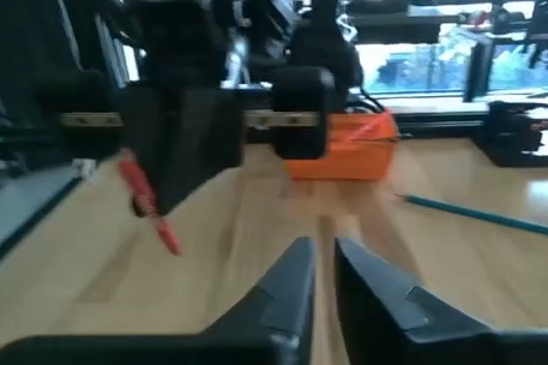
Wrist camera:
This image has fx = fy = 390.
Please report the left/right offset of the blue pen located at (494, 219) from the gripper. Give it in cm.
right 20.7
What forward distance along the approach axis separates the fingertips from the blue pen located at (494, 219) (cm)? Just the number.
28.0
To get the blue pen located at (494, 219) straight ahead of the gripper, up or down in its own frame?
down
